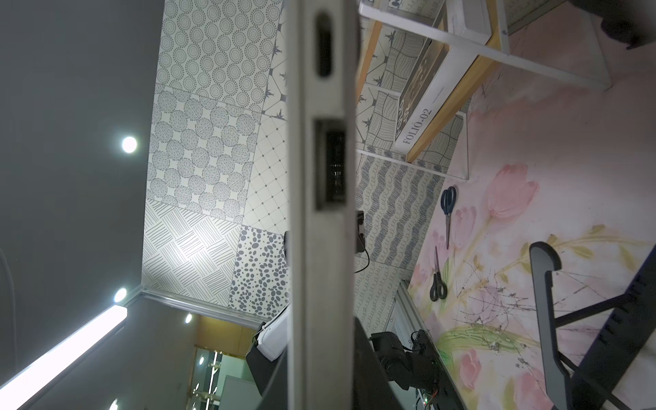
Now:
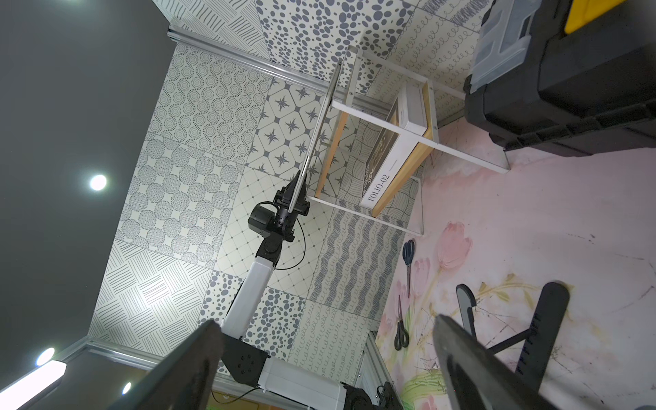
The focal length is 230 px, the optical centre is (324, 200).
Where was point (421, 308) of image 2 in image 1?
[462, 261]
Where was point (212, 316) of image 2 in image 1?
[246, 267]
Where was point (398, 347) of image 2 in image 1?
[434, 298]
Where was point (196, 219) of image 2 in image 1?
[218, 175]
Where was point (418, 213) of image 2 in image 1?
[461, 155]
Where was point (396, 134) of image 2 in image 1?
[444, 52]
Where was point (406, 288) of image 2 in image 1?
[445, 239]
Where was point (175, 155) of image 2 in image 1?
[188, 107]
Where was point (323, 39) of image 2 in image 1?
out of view
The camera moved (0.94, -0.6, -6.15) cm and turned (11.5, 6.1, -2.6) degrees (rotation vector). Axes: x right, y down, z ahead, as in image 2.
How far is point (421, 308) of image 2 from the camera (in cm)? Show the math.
Same point in image 1: (462, 261)
Lens distortion: small, but non-square pixels can throw off triangulation
Depth ~ 58.2 cm
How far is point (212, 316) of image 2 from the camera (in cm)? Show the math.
Same point in image 1: (246, 267)
Lens distortion: small, but non-square pixels can throw off triangulation
Depth ~ 80.2 cm
